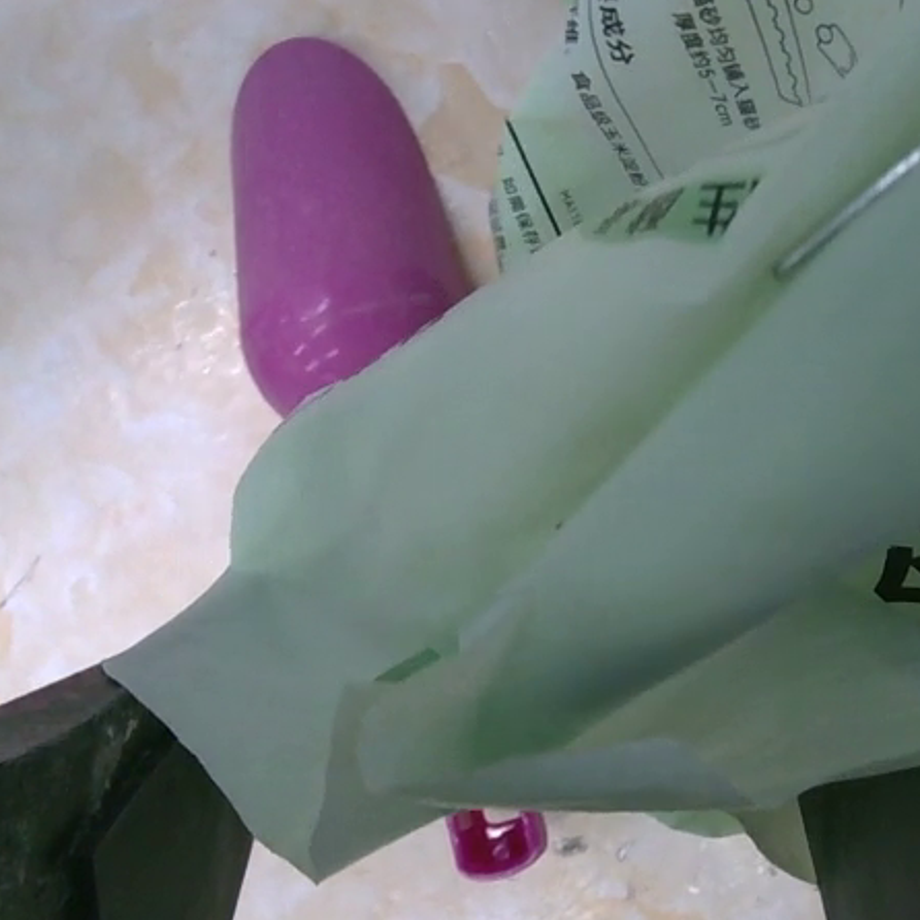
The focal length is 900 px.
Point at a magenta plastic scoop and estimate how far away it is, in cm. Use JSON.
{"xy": [349, 260], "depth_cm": 21.6}
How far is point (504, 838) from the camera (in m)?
0.217
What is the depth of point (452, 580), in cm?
9.5
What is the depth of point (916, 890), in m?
0.093
